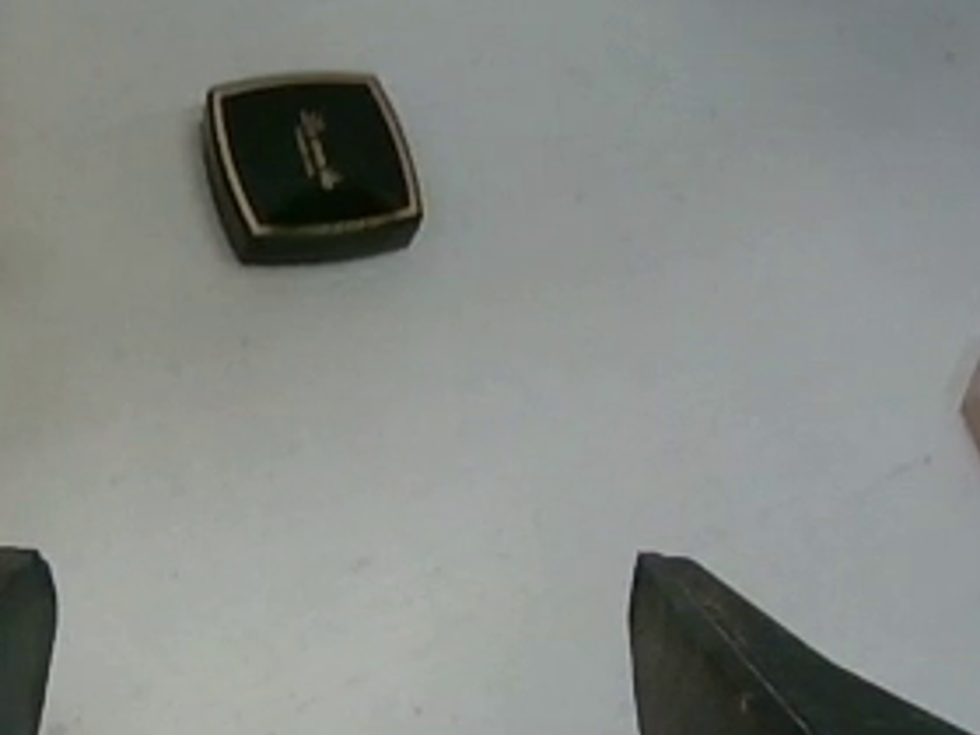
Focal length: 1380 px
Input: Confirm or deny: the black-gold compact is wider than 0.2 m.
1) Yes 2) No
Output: 2
